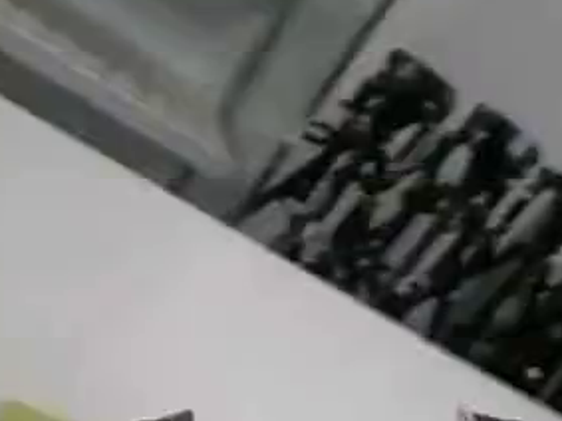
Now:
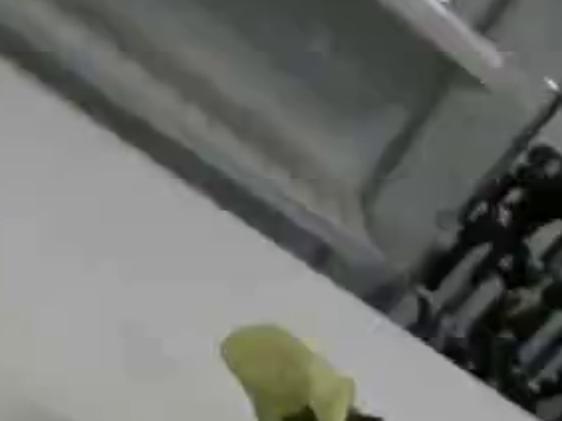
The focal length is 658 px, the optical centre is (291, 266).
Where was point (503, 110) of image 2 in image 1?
[345, 8]
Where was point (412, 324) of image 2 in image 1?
[279, 238]
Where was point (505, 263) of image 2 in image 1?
[367, 169]
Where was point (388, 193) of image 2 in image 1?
[246, 104]
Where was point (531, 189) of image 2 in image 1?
[389, 95]
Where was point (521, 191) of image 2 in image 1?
[380, 97]
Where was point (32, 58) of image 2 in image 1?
out of view
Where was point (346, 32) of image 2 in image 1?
out of view
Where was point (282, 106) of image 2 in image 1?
[134, 17]
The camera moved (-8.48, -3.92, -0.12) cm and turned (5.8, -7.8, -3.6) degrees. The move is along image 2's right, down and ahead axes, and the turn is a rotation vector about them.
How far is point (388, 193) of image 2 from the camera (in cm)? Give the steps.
Same point in image 1: (246, 104)
Lens distortion: small
With the camera's turn undone = (246, 104) rotated by (-5.8, 7.8, 3.6) degrees = (344, 173)
Parallax in x = 344 - 388 = -44 px
Pixels from centre = 344 - 291 = 53 px
Depth = (focal length * move right - pixels from centre * move ahead) / parallax = (658 * (-8.48) - 53 * (-0.12)) / (-44) = (-5579.84 - (-6.36)) / (-44) = -5573.48 / (-44) = 126.7 cm
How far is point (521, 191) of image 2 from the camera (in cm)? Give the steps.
Same point in image 1: (380, 97)
Lens distortion: small
With the camera's turn undone = (380, 97) rotated by (-5.8, 7.8, 3.6) degrees = (479, 171)
Parallax in x = 479 - 521 = -42 px
Pixels from centre = 479 - 291 = 188 px
Depth = (focal length * move right - pixels from centre * move ahead) / parallax = (658 * (-8.48) - 188 * (-0.12)) / (-42) = (-5579.84 - (-22.56)) / (-42) = -5557.28 / (-42) = 132.3 cm
